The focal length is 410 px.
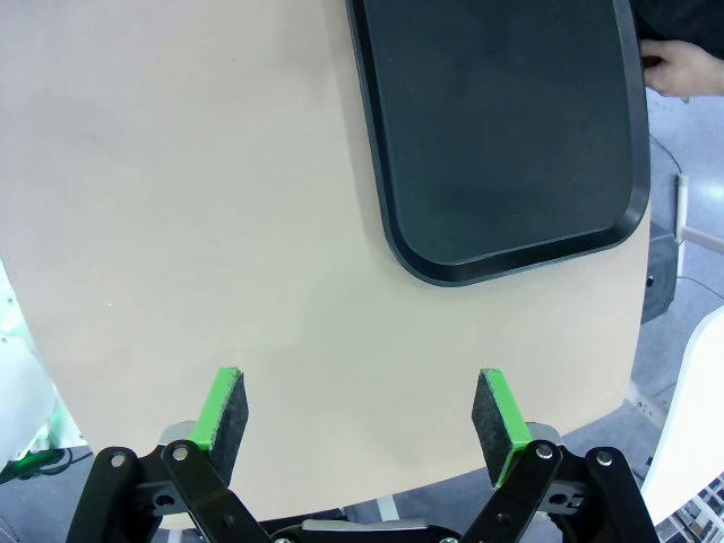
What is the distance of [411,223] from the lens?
298 millimetres

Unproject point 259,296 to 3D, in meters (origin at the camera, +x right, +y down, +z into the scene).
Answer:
(-0.078, 0.012, 0.300)

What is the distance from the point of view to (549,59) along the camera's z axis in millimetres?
272

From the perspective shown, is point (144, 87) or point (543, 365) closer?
point (144, 87)

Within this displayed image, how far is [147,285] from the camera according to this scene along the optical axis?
28.0 centimetres

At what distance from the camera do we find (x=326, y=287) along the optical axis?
307mm

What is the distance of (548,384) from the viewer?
0.387 m

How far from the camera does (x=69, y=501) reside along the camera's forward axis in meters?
1.367

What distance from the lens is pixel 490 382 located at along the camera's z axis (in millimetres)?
118

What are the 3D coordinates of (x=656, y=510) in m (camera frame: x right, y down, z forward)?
(0.643, 0.504, 0.622)

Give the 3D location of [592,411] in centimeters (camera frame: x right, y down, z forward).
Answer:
(27.6, 15.7, 42.1)

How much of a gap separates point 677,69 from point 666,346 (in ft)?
6.066

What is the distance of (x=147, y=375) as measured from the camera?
304 millimetres

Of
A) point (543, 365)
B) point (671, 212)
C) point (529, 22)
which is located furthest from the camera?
point (671, 212)

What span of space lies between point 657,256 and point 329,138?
108.5 cm

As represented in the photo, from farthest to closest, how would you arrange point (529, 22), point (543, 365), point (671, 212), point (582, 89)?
point (671, 212) > point (543, 365) > point (582, 89) > point (529, 22)

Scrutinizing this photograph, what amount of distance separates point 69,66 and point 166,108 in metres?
0.093

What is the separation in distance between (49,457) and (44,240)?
0.401 metres

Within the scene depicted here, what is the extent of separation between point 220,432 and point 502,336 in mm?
302

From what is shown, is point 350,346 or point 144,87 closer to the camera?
point 144,87

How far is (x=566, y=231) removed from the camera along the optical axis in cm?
32.5

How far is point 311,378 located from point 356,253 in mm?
112

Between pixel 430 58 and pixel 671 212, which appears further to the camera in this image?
pixel 671 212
